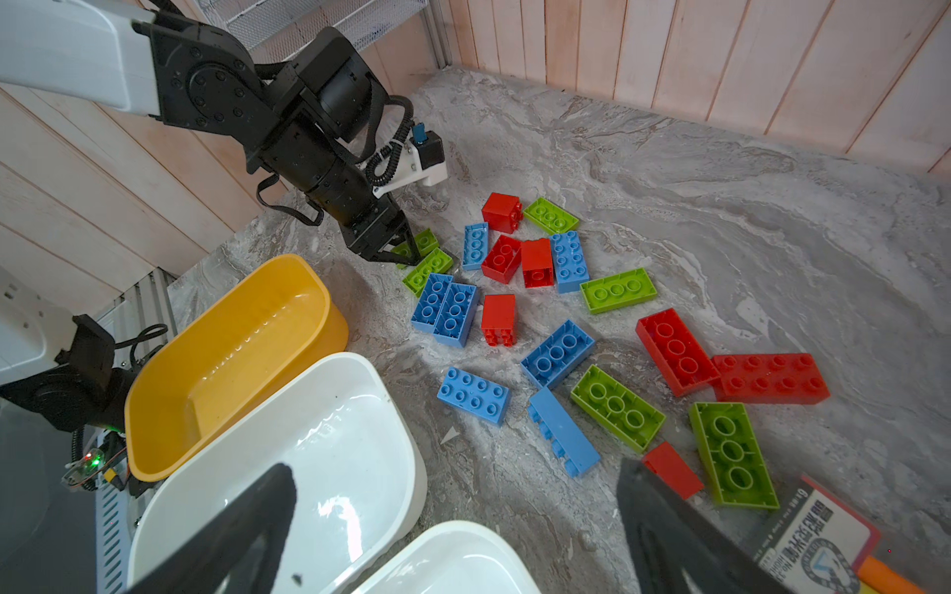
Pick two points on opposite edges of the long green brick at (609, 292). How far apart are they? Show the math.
Real span ≈ 6.6 cm
Edge pixels: (585, 299), (651, 282)
Span in the image = √((651 - 585)² + (299 - 282)²) = 68 px
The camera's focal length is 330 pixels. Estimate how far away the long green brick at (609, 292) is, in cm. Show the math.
Distance from the camera = focal length × real span / span in the image = 330 × 6.6 / 68 = 32.0 cm
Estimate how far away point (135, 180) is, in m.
0.557
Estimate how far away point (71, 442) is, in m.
0.447
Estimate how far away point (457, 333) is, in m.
0.357
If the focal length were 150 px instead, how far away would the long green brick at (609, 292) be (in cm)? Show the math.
Distance from the camera = focal length × real span / span in the image = 150 × 6.6 / 68 = 14.6 cm
